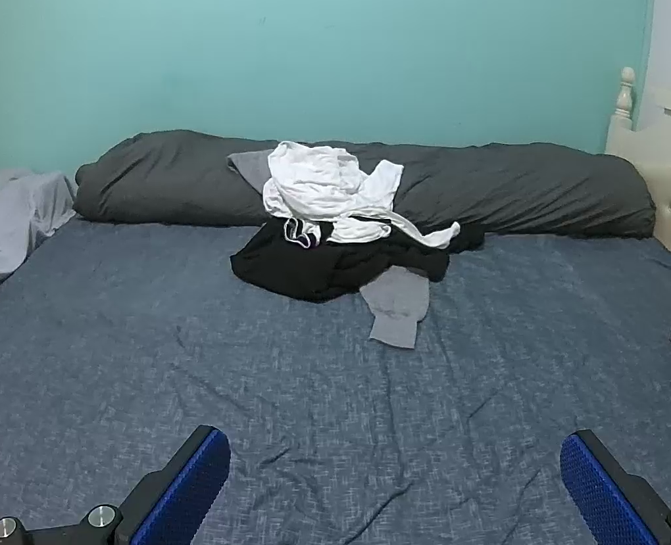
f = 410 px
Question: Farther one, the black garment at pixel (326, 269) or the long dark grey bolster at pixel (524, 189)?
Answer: long dark grey bolster

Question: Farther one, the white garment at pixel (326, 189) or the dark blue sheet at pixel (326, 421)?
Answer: white garment

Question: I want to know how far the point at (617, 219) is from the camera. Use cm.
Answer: 96.6

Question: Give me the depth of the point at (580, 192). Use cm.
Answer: 97.9

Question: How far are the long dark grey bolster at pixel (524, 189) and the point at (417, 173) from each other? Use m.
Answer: 0.297

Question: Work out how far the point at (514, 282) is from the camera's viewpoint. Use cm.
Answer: 82.2

